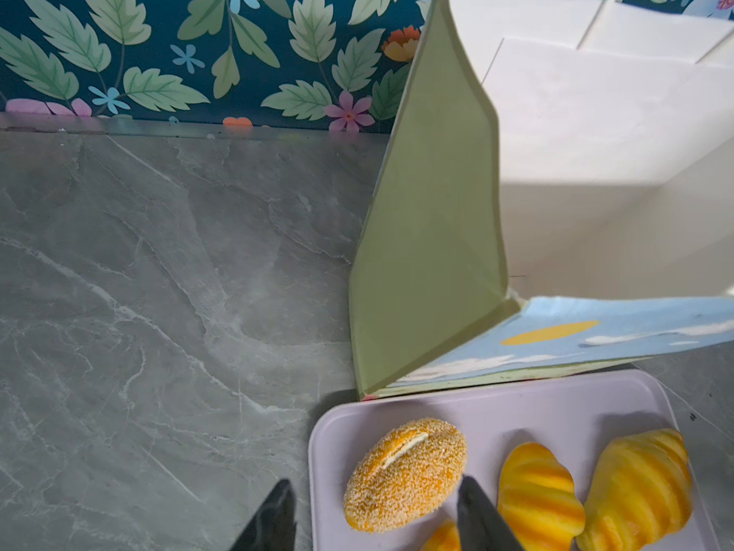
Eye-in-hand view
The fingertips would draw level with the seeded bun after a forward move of 12 cm.
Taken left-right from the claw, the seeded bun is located 2 cm to the right.
